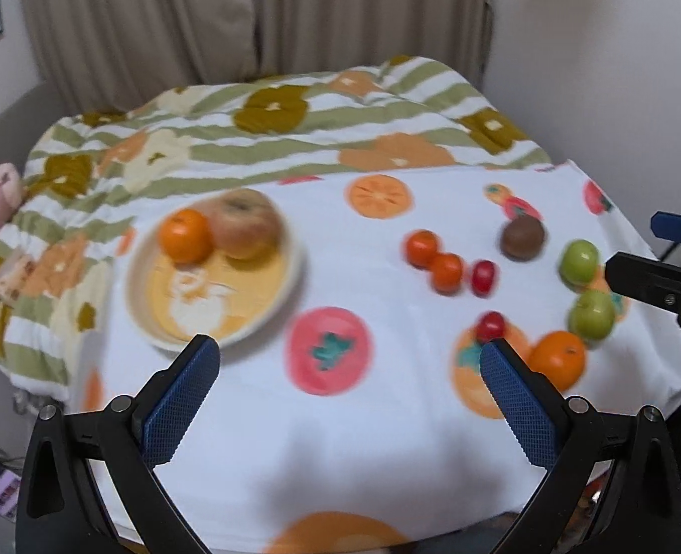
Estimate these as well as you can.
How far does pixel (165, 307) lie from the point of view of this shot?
287 mm
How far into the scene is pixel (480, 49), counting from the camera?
1022 mm
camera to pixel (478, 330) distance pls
255 mm
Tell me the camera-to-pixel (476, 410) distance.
227 mm
